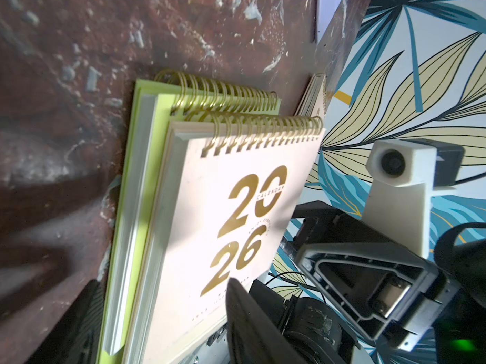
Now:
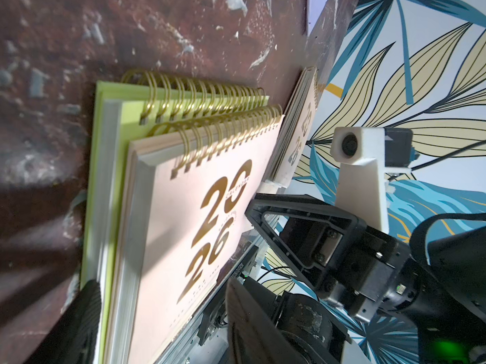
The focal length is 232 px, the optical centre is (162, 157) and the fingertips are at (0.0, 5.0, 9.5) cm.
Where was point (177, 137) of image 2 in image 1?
[210, 126]
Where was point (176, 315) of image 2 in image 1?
[199, 311]
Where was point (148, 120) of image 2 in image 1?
[177, 113]
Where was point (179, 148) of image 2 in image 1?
[210, 134]
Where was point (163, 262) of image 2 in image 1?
[186, 243]
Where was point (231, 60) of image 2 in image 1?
[246, 64]
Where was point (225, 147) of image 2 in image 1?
[256, 143]
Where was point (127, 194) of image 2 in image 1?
[163, 168]
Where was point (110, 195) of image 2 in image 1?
[143, 176]
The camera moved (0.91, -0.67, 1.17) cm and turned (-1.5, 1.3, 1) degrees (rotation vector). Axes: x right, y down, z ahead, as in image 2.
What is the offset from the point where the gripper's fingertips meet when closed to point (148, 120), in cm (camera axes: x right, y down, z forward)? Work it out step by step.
Same point in image 1: (177, 113)
Lens distortion: small
Corrected for the turn = (177, 113) rotated by (1.5, -1.3, -1) degrees = (171, 107)
Disparity in x = 171 - 148 = 23 px
Pixels from centre = 171 - 162 = 9 px
Depth = (focal length · move right - pixels from centre · move ahead) / disparity = (232 · 0.91 - 9 · 1.17) / 23 = (211.12 - 10.53) / 23 = 200.59 / 23 = 8.7 cm
Right of the camera = (x - centre x) · depth / focal length = (148 - 162) · 8.7 / 232 = -0.5 cm
Down from the camera = (y - centre y) · depth / focal length = (120 - 157) · 8.7 / 232 = -1.4 cm
From the fingertips = (right, down, depth) - fingertips = (-0.5, -1.4, 8.7) - (0.0, 5.0, 9.5) = (-0.5, -6.4, -0.8) cm
If I closed now, would that point be between the fingertips? no
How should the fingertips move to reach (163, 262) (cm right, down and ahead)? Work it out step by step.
Same point in image 1: (186, 243)
Lens distortion: small
Corrected for the turn = (186, 243) rotated by (1.5, -1.3, -1) degrees = (182, 236)
Disparity in y = 236 - 262 = -26 px
Pixels from centre = 236 - 157 = 79 px
Depth = (focal length · move down - pixels from centre · move ahead) / disparity = (232 · (-0.67) - 79 · 1.17) / (-26) = (-155.44 - 92.43) / (-26) = -247.87 / (-26) = 9.5 cm
Right of the camera ≈ 0.0 cm
Down from the camera ≈ 4.0 cm
From the fingertips = (right, down, depth) - fingertips = (0.0, 4.0, 9.5) - (0.0, 5.0, 9.5) = (0.0, -1.0, 0.0) cm
If I closed now, would that point be between the fingertips? yes
